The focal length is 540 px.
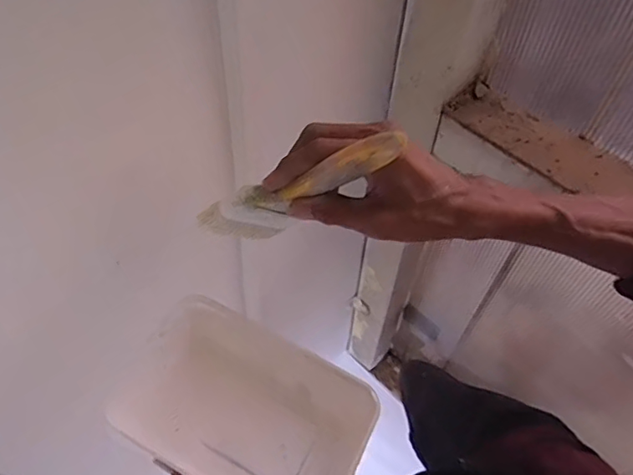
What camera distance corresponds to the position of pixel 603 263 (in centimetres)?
39.0

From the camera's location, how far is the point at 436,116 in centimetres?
65.8

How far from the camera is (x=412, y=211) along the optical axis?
35.1 centimetres

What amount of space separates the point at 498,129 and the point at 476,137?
0.026m

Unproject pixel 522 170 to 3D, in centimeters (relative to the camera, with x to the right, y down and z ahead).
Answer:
(22.5, -7.5, 60.9)

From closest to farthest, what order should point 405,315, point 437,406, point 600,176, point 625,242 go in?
point 625,242
point 600,176
point 437,406
point 405,315

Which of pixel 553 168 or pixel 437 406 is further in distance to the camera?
pixel 437 406

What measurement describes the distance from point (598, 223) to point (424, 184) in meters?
0.119

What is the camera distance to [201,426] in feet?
1.312

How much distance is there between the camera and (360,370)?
1.355 meters

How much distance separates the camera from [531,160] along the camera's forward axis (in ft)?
1.971

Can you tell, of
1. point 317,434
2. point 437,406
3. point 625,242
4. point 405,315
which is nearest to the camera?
point 625,242

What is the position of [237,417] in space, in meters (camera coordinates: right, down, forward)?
(-0.060, 0.137, 0.409)

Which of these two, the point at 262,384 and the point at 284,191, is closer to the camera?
the point at 284,191

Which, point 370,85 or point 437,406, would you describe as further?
point 437,406

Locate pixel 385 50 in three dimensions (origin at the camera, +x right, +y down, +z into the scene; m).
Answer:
(0.080, -0.219, 0.631)

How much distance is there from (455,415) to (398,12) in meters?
0.598

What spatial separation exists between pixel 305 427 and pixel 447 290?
0.711 metres

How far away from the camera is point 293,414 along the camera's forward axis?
412 mm

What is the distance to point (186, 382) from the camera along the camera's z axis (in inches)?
16.31

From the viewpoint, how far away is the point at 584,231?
365 millimetres

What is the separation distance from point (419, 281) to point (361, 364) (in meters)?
0.358

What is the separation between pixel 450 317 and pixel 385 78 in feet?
1.947
